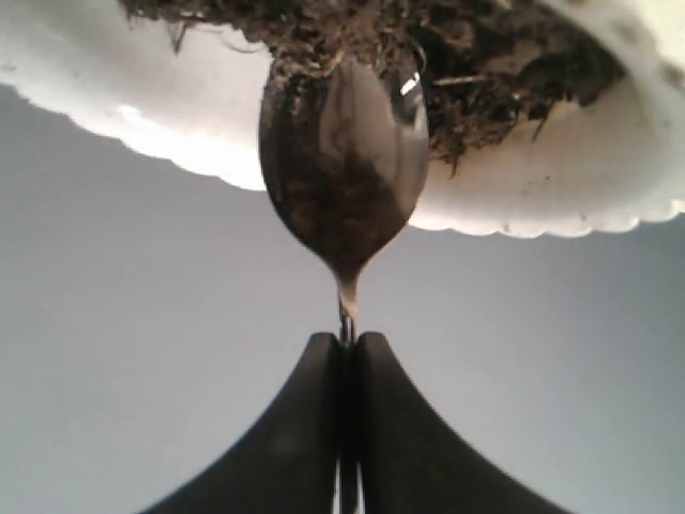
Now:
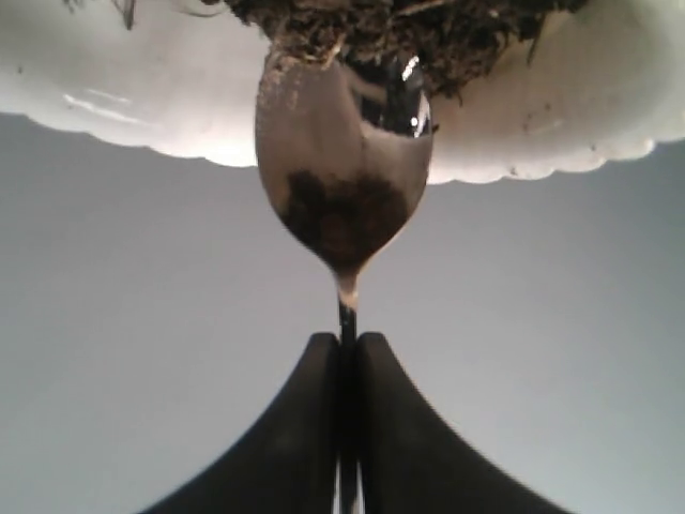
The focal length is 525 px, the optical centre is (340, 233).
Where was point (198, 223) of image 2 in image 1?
[162, 238]
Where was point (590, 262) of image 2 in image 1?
[534, 326]
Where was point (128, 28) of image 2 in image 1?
[175, 52]
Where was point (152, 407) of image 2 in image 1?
[84, 422]
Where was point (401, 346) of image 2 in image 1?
hidden
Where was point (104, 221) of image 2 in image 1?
[65, 223]
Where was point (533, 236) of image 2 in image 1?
[485, 294]
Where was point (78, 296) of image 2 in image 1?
[25, 296]
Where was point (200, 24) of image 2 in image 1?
[239, 58]
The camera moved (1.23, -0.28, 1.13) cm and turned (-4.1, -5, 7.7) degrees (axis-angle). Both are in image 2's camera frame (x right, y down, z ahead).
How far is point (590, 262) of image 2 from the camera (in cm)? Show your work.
In image 1: (534, 326)
Lens distortion: small
Without the rotation = (534, 326) rotated by (4.1, 5, -7.7) degrees = (595, 260)
Parallax in x = 595 - 590 = 5 px, too small to triangulate
Depth by eye ≈ 62.5 cm
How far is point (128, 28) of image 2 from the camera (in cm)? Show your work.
In image 1: (175, 52)
Lens distortion: small
Without the rotation = (175, 52) rotated by (4.1, 5, -7.7) degrees = (195, 35)
Parallax in x = 195 - 128 = 67 px
Pixels from centre = 195 - 340 = -145 px
Depth = (focal length × move right - pixels from centre × move ahead) / parallax = (525 × 1.23 - (-145) × 1.13) / 67 = (645.75 - (-163.85)) / 67 = 809.6 / 67 = 12.1 cm
